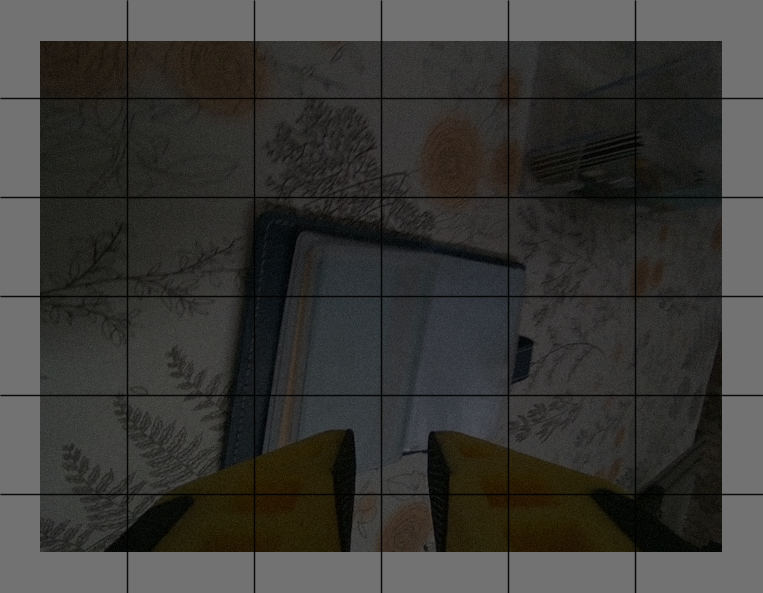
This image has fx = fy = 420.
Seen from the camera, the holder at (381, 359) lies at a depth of 0.172 metres.
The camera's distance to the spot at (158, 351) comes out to 0.128 metres.
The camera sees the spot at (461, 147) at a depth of 0.192 metres.
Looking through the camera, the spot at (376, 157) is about 0.164 metres away.
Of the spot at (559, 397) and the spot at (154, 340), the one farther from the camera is the spot at (559, 397).
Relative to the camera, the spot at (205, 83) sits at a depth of 0.121 metres.
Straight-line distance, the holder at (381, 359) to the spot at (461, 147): 0.104 metres.
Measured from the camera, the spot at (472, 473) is 0.070 metres away.
